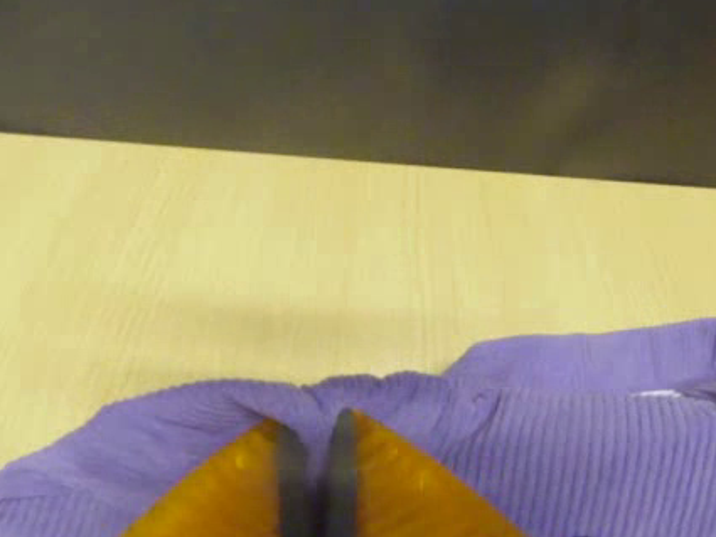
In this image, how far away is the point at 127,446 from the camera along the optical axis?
14.5 centimetres

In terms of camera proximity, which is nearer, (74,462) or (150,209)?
(74,462)

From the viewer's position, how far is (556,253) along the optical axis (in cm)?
27.6

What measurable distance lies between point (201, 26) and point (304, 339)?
0.633 feet

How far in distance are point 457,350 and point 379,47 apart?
177 mm

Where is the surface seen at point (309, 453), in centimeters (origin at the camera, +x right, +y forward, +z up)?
(-1.1, 13.1, -5.4)

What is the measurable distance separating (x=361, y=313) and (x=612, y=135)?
196mm

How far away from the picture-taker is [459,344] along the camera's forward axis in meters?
0.24

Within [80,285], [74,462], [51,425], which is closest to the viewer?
[74,462]

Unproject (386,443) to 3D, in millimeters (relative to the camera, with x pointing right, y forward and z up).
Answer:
(8, 131, -51)

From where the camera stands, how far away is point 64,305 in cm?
22.6

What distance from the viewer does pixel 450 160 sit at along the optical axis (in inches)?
12.60

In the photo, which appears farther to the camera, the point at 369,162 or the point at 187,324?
the point at 369,162

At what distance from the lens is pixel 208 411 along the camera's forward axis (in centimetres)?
15.1

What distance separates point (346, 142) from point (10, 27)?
9.24 inches

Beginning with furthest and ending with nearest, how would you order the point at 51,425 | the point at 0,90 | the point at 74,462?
the point at 0,90 → the point at 51,425 → the point at 74,462

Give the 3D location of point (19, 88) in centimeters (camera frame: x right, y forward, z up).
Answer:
(-23.0, 29.4, 13.0)

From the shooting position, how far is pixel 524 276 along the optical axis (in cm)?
26.4

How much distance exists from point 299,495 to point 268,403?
45 mm

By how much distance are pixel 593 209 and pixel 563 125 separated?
0.06 m

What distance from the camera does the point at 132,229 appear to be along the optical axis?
26.2cm

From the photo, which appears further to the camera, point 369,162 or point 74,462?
point 369,162

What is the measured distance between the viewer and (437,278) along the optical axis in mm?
260
